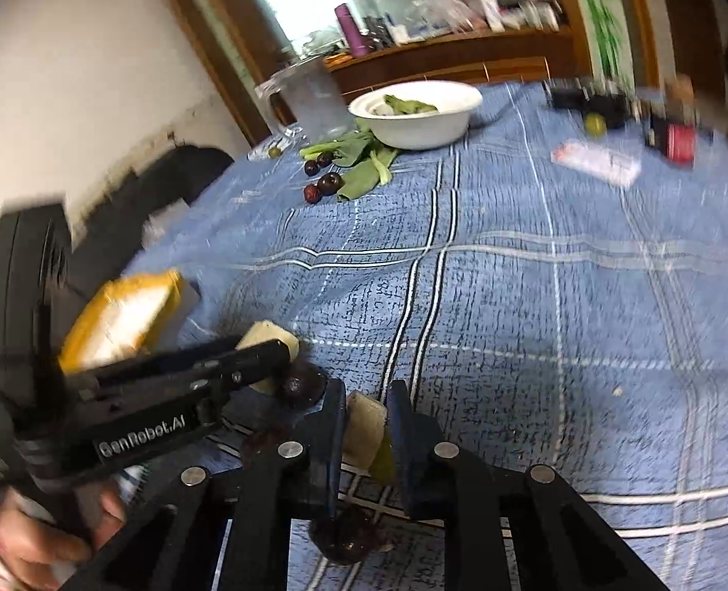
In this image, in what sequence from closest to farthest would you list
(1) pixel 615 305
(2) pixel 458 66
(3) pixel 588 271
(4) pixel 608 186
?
1. (1) pixel 615 305
2. (3) pixel 588 271
3. (4) pixel 608 186
4. (2) pixel 458 66

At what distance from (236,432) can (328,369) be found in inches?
2.74

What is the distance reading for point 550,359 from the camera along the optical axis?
0.133 meters

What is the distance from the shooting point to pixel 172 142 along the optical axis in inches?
43.88

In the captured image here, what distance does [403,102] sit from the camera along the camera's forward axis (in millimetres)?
333

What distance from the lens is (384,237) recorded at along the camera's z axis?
0.244 m

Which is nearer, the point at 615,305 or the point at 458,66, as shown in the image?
the point at 615,305

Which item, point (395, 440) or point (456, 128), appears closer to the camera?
point (395, 440)

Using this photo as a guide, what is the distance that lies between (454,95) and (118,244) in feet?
3.899

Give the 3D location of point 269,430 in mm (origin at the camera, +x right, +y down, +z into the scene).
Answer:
(-48, 69, 146)

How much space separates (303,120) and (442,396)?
44.3cm

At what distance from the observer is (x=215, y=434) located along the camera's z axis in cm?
17.0

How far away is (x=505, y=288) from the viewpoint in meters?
0.171

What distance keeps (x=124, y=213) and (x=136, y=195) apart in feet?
0.309

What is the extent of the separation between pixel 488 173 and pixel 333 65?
3.261 ft

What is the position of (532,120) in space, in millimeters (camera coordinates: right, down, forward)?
(205, -215, 306)

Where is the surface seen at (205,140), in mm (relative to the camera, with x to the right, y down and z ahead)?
(-839, -836, 1392)

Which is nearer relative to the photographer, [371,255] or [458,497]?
[458,497]

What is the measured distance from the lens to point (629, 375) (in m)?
0.108

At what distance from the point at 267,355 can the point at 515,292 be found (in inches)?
5.58

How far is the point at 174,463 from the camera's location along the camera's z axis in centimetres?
16.6

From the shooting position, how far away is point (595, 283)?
14.8 centimetres

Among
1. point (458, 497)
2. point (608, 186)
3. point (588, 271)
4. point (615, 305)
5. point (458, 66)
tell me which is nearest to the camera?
point (458, 497)
